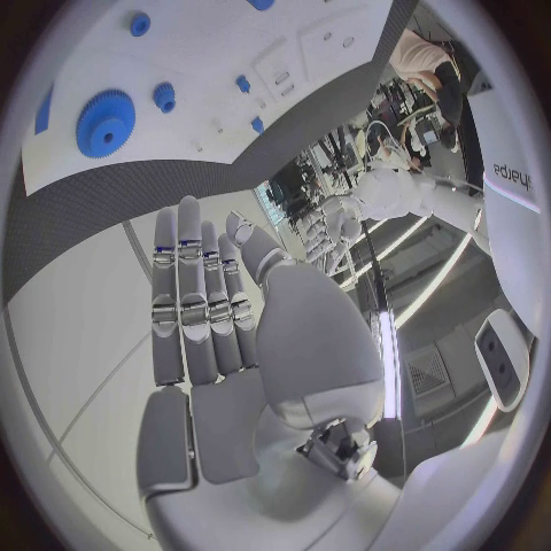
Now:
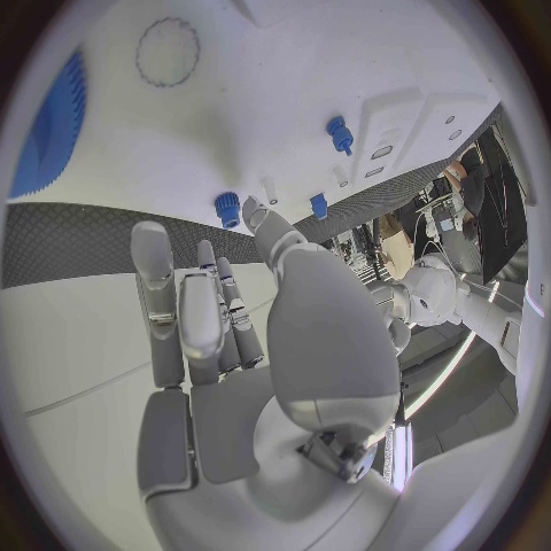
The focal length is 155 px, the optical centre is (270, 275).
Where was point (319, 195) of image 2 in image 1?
[256, 118]
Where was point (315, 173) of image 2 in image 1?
[243, 106]
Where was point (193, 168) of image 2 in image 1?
[175, 128]
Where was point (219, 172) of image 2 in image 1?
[188, 125]
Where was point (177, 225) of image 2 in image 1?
[169, 163]
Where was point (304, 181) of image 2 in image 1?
[238, 113]
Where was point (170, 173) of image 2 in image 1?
[165, 134]
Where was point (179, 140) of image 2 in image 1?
[168, 118]
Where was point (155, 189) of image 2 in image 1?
[158, 144]
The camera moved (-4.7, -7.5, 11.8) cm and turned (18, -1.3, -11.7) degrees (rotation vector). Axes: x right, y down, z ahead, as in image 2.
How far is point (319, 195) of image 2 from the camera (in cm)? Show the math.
Same point in image 1: (256, 118)
Lens distortion: too large to triangulate
Estimated depth ≈ 19.1 cm
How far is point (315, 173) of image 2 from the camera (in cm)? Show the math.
Same point in image 1: (243, 106)
Lens distortion: too large to triangulate
Estimated depth ≈ 14.3 cm
